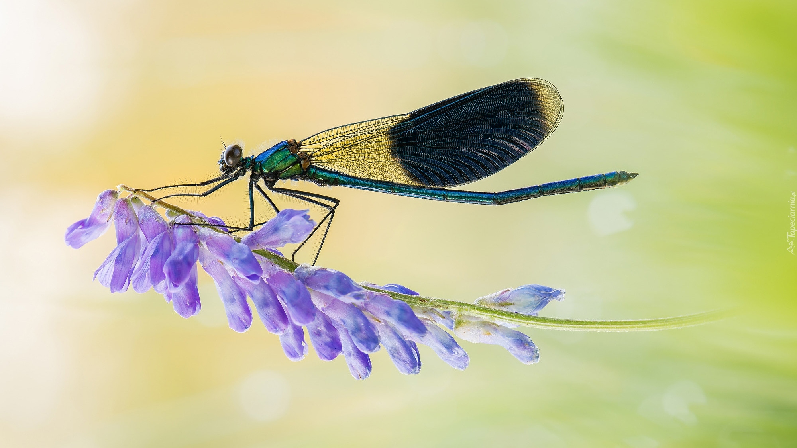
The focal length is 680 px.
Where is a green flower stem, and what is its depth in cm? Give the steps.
Position in the image: (482, 309)
Endpoints: (123, 190), (726, 314)
Span in the image = √((726 - 123)² + (314 - 190)²) = 616 px
Physical span ≈ 6.0 cm
Depth = focal length × physical span / span in the image = 680 × 6.0 / 616 = 6.6 cm
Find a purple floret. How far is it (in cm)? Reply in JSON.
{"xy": [92, 221], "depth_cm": 7.9}
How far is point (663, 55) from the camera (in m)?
0.116
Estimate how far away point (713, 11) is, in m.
0.103
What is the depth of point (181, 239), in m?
0.074
